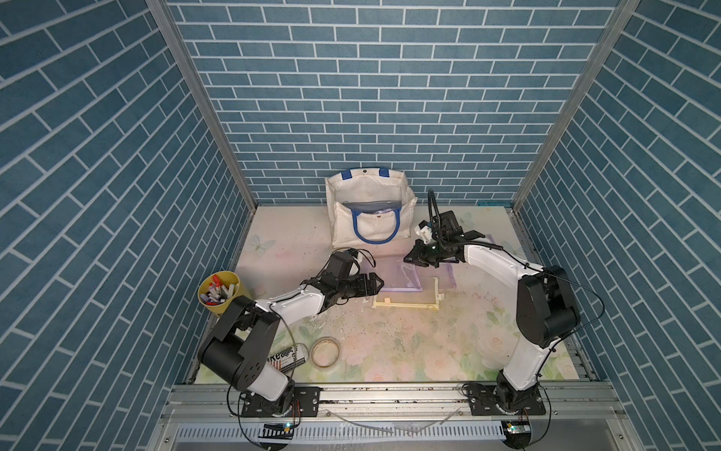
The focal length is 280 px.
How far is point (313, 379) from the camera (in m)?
0.793
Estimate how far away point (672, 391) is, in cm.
62.2
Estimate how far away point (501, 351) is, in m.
0.845
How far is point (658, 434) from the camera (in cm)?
133.4
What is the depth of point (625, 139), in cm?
72.9
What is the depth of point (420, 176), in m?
1.153
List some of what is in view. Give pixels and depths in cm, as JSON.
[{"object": "clear tape roll", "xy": [326, 352], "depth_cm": 83.6}]
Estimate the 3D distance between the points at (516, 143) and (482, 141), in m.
0.133
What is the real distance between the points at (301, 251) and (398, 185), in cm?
45.8
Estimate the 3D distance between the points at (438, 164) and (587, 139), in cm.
47.7
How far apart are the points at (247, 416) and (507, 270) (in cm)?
74.7
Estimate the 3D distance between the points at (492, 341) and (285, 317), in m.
0.664
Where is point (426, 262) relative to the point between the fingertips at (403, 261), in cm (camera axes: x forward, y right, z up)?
-8.1, 5.9, 0.3
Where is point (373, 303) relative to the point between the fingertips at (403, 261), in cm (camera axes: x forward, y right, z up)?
2.5, -10.2, -14.5
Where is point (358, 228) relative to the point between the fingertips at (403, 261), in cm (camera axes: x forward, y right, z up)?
5.1, -15.4, 10.8
